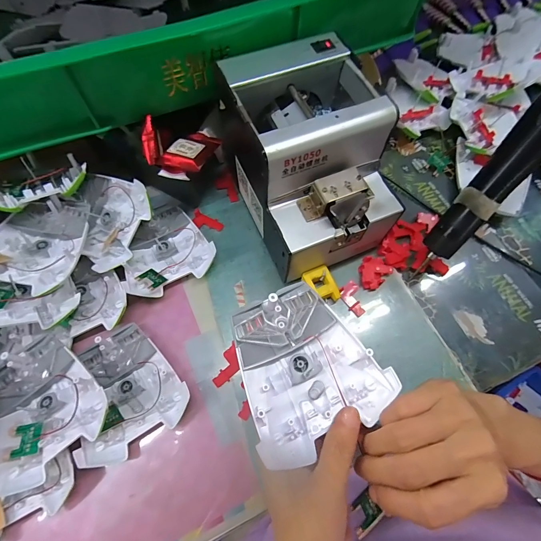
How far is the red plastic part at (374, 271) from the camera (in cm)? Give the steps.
Edge pixels: (383, 260), (360, 283)
Real size ≈ 3.8 cm
Size in the image = √((383 − 360)² + (283 − 260)²) = 33 px
Focal length ≈ 310 px
Depth = focal length × real size / size in the image = 310 × 3.8 / 33 = 35.7 cm
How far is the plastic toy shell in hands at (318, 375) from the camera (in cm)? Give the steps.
Edge pixels: (282, 288), (371, 426)
Real size ≈ 12.0 cm
Size in the image = √((371 − 282)² + (426 − 288)²) = 164 px
Depth = focal length × real size / size in the image = 310 × 12.0 / 164 = 22.7 cm
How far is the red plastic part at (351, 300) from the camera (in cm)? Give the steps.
Edge pixels: (349, 281), (359, 317)
Real size ≈ 4.1 cm
Size in the image = √((359 − 349)² + (317 − 281)²) = 37 px
Depth = focal length × real size / size in the image = 310 × 4.1 / 37 = 34.4 cm
